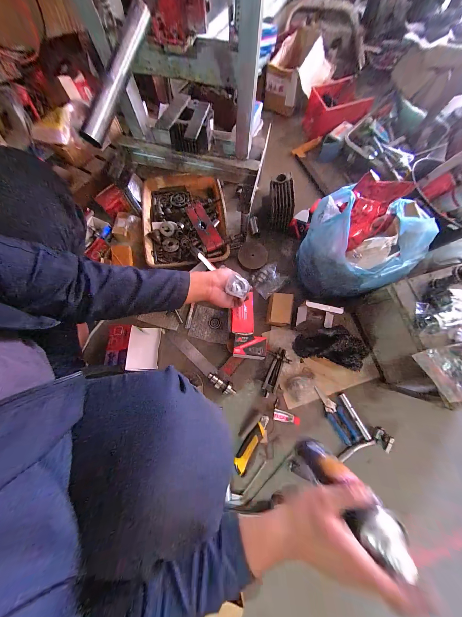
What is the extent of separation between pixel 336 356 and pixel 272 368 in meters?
0.172

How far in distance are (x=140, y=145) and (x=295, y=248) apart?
0.568 metres

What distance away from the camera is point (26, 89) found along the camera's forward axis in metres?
0.547

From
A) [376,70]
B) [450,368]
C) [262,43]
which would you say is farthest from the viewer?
[376,70]

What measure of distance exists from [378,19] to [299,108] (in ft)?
2.094

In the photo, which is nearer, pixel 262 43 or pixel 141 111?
pixel 141 111

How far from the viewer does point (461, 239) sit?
528 mm

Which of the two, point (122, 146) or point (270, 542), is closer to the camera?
point (270, 542)

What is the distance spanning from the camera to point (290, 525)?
0.274 metres

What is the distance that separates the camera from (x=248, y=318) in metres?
0.569

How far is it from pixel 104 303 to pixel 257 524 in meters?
0.421

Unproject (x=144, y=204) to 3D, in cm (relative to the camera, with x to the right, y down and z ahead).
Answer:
(-30.3, -36.2, 68.2)

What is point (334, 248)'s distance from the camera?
38.7 cm

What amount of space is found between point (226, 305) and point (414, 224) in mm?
420

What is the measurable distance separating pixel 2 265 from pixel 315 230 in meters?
0.502

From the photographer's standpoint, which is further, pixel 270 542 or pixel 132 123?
pixel 132 123

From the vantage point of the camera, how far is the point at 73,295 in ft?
1.057

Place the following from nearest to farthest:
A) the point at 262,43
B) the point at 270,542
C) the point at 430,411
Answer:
the point at 270,542
the point at 430,411
the point at 262,43

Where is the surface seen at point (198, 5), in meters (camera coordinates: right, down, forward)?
(-0.055, -0.508, 0.329)

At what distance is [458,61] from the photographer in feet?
2.335

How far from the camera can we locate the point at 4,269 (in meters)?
0.254

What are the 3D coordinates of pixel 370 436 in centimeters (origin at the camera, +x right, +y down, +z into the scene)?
(38.0, 35.0, 53.5)

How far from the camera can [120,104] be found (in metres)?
0.511
